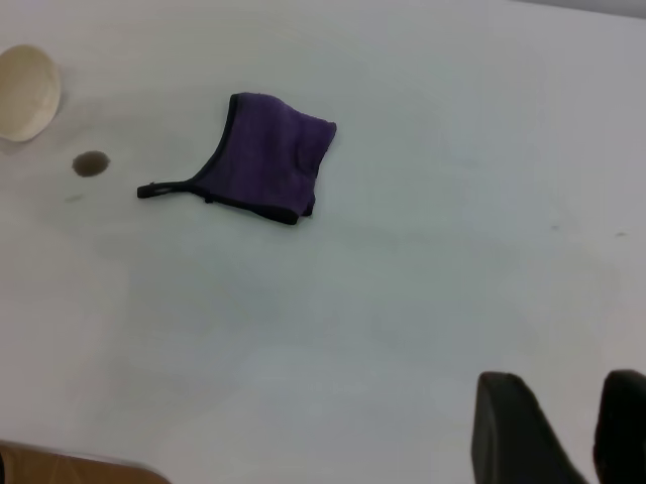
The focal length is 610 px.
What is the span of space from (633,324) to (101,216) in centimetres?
46.6

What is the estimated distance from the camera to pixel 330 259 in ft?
1.76

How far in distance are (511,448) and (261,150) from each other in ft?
1.70

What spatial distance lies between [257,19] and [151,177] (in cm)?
24.2

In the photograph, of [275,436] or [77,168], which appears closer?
[275,436]

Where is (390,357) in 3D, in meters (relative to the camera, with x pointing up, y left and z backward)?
(-0.089, -0.058, -0.492)

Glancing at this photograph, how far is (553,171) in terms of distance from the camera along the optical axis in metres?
0.60

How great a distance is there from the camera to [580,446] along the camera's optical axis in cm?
46.1

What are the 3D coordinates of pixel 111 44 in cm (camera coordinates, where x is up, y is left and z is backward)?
(21.9, 22.2, -66.7)

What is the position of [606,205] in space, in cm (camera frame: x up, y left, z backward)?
(3.9, -26.9, -57.8)

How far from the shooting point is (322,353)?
49.2cm

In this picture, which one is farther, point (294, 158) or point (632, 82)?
point (632, 82)

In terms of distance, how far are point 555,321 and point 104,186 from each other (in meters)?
0.42

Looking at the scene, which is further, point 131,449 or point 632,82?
point 632,82

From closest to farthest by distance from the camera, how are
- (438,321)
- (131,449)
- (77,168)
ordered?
(131,449) → (438,321) → (77,168)

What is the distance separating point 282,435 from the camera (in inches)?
18.04

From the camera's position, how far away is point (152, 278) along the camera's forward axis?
20.56 inches

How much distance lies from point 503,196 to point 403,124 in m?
0.12

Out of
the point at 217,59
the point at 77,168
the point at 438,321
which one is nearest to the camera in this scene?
the point at 438,321

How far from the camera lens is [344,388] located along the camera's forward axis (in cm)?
47.8

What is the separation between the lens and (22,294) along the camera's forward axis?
511mm

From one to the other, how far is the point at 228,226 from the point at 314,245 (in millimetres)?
80

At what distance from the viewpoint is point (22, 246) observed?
0.54 metres
